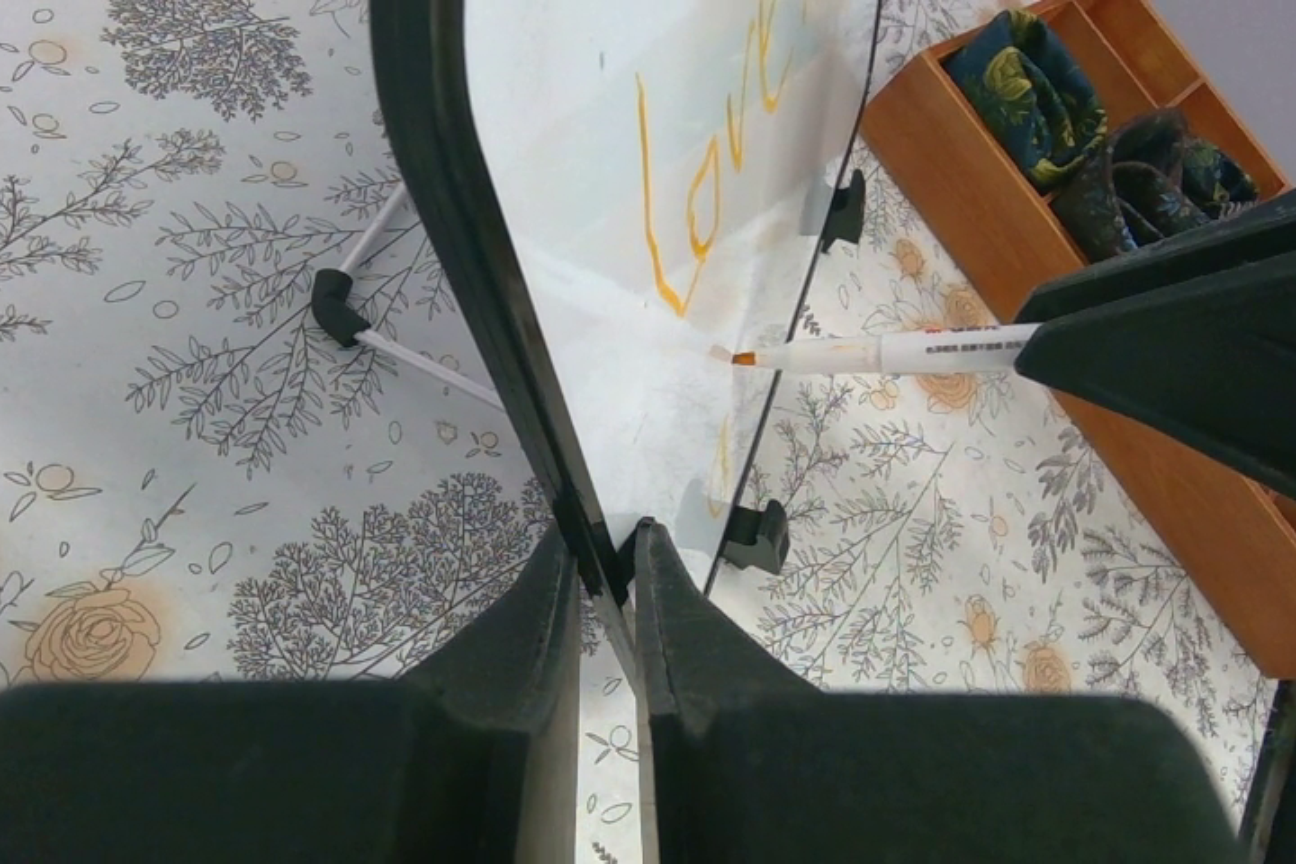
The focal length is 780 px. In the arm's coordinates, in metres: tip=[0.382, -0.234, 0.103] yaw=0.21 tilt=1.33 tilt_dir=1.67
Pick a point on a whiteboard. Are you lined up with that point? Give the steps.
Whiteboard: at (665, 108)
Going straight down, the gripper lands at: (485, 627)
Gap right in the image ≈ -0.016 m, ignoring height (the point only appears right of the landing spot because of the viewpoint)
Gap up in the image ≈ 0.048 m
Image right, in the arm's axes = (cos(yaw), sin(yaw)) = (cos(0.21), sin(0.21)) = (0.978, 0.208)
Image up, in the arm's axes = (-sin(yaw), cos(yaw)) = (-0.208, 0.978)
Move = gap right × image right + gap up × image up = -0.016 × (0.978, 0.208) + 0.048 × (-0.208, 0.978) = (-0.026, 0.044) m
Target = tip + move = (0.382, -0.234) + (-0.026, 0.044) = (0.356, -0.190) m
Length of the move = √((-0.026)² + 0.044²) = 0.051 m
Lined up (within 0.02 m)? 0.051 ≥ 0.02, so no
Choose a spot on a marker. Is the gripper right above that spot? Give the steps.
Marker: at (976, 350)
Going straight down, the gripper lands at: (485, 627)
Gap right in the image ≈ 0.071 m
Gap up in the image ≈ 0.042 m
Image right, in the arm's axes = (cos(yaw), sin(yaw)) = (cos(0.21), sin(0.21)) = (0.978, 0.208)
Image up, in the arm's axes = (-sin(yaw), cos(yaw)) = (-0.208, 0.978)
Move = gap right × image right + gap up × image up = 0.071 × (0.978, 0.208) + 0.042 × (-0.208, 0.978) = (0.061, 0.056) m
Target = tip + move = (0.382, -0.234) + (0.061, 0.056) = (0.443, -0.178) m
Length of the move = √(0.061² + 0.056²) = 0.083 m
Lined up (within 0.02 m)? 0.083 ≥ 0.02, so no
